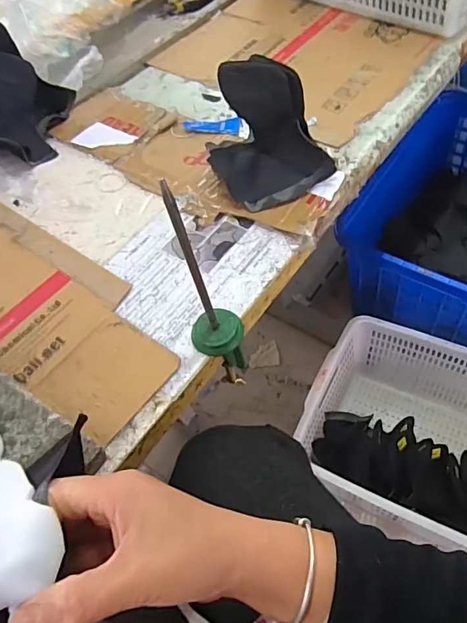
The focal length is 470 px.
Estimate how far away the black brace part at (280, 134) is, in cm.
66.7
